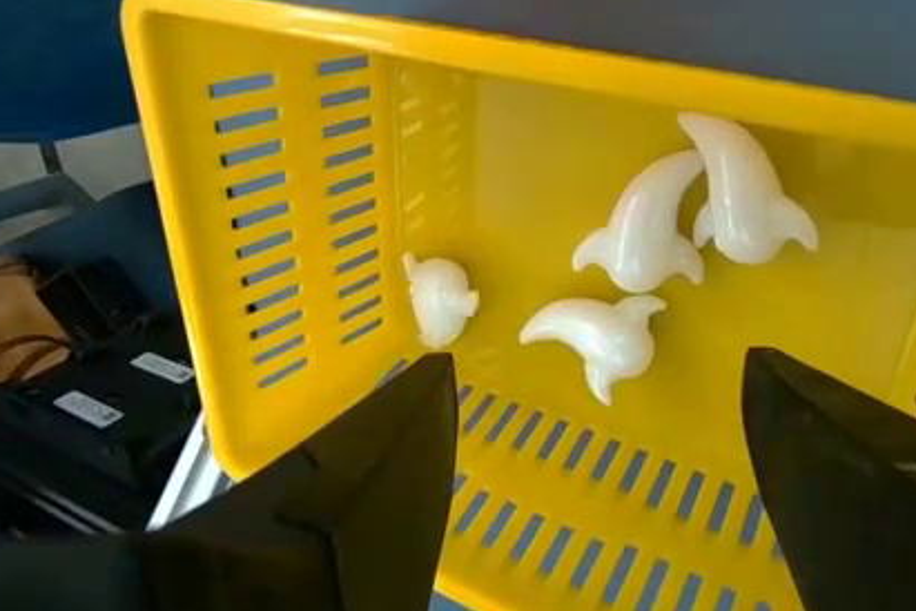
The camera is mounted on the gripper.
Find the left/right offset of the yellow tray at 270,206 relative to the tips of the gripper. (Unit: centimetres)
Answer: left 6.7 centimetres
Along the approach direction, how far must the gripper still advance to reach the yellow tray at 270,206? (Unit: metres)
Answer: 0.056 metres
